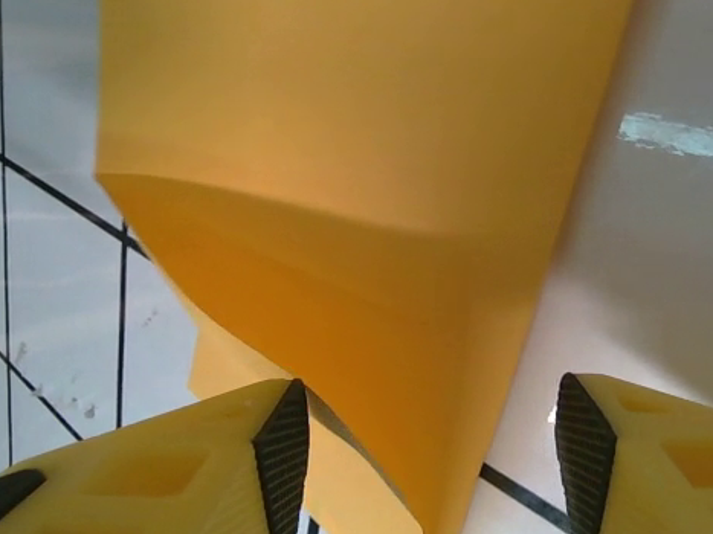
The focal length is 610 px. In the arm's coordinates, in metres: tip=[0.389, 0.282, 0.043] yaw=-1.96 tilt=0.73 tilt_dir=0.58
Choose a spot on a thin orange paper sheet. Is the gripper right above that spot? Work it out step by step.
Thin orange paper sheet: at (364, 12)
Going straight down, the gripper lands at: (519, 354)
Offset right in the image ≈ -0.033 m
Offset up in the image ≈ 0.068 m
Image right, in the arm's axes = (cos(yaw), sin(yaw)) = (cos(-1.96), sin(-1.96)) = (-0.379, -0.925)
Image up, in the arm's axes = (-sin(yaw), cos(yaw)) = (0.925, -0.379)
Move = offset right × image right + offset up × image up = -0.033 × (-0.379, -0.925) + 0.068 × (0.925, -0.379) = (0.075, 0.005) m
New position = tip + move = (0.389, 0.282) + (0.075, 0.005) = (0.464, 0.287) m
Length of the move = √(0.075² + 0.005²) = 0.075 m
Lined up (within 0.02 m)? 0.075 ≥ 0.02, so no
